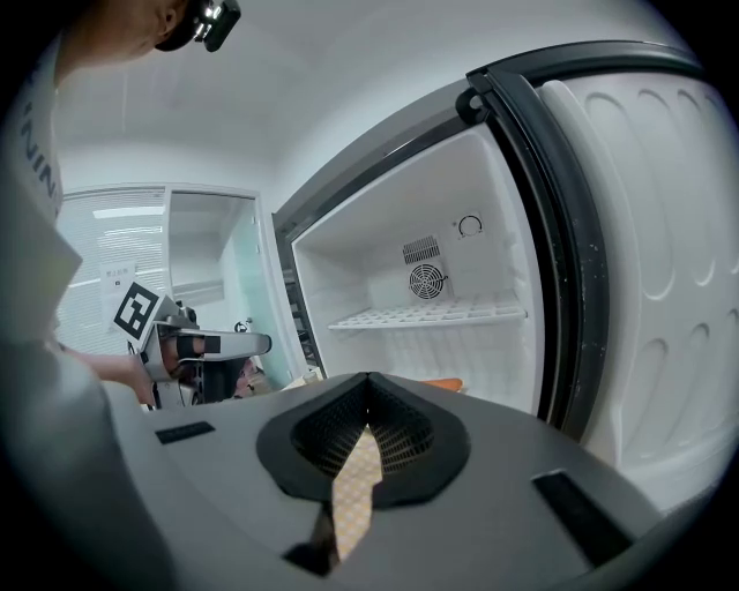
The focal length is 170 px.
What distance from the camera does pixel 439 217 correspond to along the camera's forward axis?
13.03 inches

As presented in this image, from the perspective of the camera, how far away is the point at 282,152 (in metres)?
1.511

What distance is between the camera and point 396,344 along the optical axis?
1.558 ft

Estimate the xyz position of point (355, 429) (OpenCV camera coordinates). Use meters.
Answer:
(-0.009, 0.081, 0.087)

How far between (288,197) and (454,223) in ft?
5.658

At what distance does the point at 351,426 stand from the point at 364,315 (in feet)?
1.068

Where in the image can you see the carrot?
(442, 383)

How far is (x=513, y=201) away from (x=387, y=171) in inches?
5.21

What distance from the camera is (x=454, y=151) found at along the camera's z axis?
0.449 ft

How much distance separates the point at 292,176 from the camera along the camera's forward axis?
1423 mm

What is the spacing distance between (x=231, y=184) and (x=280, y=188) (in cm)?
50.4

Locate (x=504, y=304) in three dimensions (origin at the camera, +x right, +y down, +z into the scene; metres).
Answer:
(0.185, 0.015, 0.207)

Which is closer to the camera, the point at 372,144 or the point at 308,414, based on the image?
the point at 308,414

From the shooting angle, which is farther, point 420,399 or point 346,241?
point 346,241

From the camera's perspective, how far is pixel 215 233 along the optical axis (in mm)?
1808

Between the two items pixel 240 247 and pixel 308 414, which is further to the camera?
pixel 240 247

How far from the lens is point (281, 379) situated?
6.002 ft

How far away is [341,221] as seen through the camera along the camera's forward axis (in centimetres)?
26.7
